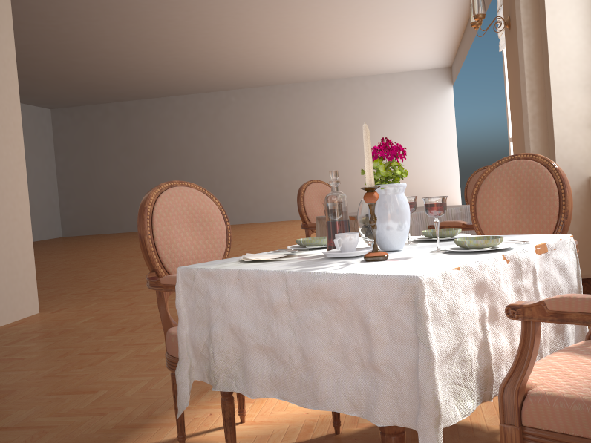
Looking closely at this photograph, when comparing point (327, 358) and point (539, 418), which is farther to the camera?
point (327, 358)

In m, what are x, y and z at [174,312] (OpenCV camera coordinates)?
(-0.92, 0.70, 5.08)

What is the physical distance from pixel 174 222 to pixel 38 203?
18.6 meters

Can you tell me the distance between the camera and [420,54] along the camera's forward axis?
53.4 ft

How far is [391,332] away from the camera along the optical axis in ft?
4.29

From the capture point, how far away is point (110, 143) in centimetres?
2028

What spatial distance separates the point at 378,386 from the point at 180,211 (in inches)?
49.1

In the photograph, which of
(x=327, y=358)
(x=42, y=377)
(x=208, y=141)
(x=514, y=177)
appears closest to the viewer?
(x=327, y=358)

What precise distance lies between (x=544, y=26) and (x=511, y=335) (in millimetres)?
3384

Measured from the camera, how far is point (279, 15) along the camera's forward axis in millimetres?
11658

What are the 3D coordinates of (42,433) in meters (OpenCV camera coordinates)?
(-0.98, 0.82, 2.57)

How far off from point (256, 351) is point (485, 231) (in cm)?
127

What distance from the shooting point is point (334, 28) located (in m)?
12.9

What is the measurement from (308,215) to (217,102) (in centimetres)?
1533

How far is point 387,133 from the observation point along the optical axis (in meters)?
18.8

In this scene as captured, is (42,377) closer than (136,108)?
Yes

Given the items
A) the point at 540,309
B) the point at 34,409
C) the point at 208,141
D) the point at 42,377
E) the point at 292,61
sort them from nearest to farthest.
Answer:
1. the point at 540,309
2. the point at 34,409
3. the point at 42,377
4. the point at 292,61
5. the point at 208,141

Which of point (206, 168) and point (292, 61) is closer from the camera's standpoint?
point (292, 61)

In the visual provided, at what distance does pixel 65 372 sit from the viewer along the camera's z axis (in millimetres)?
3496

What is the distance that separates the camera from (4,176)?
5271mm

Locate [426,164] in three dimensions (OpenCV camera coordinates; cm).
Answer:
(374, -163, 1869)

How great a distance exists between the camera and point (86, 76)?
1578 centimetres

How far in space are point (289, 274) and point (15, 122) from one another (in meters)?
4.69
